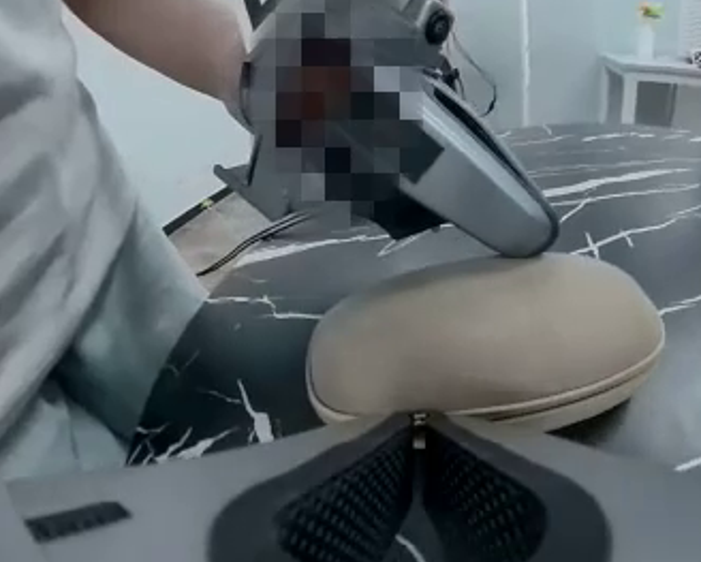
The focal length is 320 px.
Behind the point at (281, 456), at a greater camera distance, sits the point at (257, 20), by 3 cm.
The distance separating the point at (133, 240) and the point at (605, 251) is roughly 36 cm.
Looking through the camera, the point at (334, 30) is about 10 cm away.
